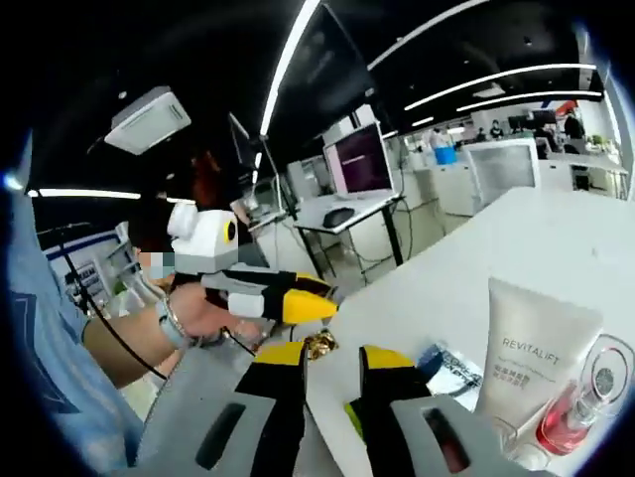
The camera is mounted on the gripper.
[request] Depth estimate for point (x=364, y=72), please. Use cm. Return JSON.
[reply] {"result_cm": 37.5}
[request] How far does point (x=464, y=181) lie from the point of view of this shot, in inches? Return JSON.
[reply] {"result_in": 86.0}
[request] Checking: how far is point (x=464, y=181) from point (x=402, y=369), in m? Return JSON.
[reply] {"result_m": 2.845}
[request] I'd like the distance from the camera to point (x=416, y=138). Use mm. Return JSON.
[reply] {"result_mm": 4213}
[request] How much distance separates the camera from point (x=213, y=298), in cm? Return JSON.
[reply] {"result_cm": 18.3}
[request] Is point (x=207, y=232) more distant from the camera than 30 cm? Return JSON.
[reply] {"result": false}
